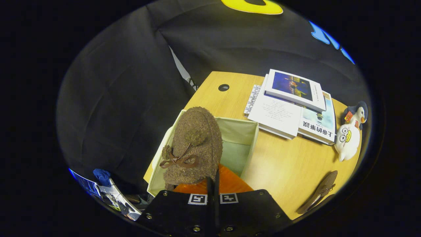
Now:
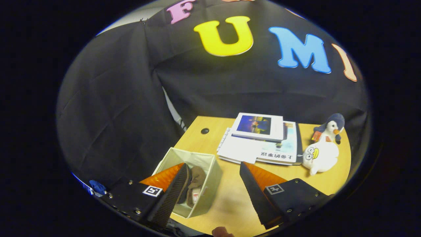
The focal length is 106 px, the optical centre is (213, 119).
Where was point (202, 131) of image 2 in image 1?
[220, 88]
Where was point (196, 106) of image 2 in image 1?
[210, 60]
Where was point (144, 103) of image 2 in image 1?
[146, 62]
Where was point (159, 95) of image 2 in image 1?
[165, 54]
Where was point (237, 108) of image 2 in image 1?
[264, 65]
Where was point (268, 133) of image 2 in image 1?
[310, 98]
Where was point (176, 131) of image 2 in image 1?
[185, 90]
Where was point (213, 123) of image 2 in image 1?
[233, 79]
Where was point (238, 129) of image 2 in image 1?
[273, 86]
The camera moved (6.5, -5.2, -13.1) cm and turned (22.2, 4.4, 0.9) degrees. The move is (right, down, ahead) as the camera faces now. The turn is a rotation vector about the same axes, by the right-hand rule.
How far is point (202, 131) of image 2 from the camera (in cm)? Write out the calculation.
Match in image 1: (220, 88)
Lens distortion: too large to triangulate
Depth by eye ≈ 67.3 cm
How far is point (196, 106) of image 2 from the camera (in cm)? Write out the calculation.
Match in image 1: (210, 60)
Lens distortion: too large to triangulate
Depth by eye ≈ 78.7 cm
